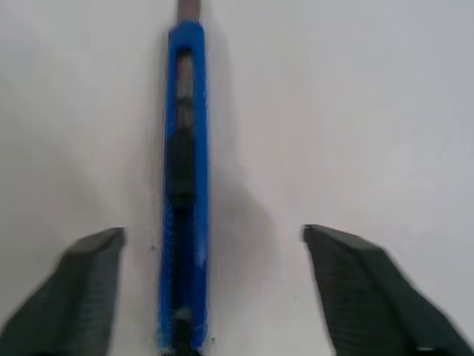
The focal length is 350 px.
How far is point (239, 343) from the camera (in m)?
0.108
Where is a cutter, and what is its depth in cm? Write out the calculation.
Location: (185, 192)
Edges: (163, 188), (208, 189)
Span in the image = √((208 − 163)² + (189 − 188)²) = 45 px
True span ≈ 1.4 cm
Distance from the camera = focal length × true span ÷ span in the image = 350 × 1.4 ÷ 45 = 10.9 cm
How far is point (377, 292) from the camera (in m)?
0.066
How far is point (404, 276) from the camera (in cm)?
7.0
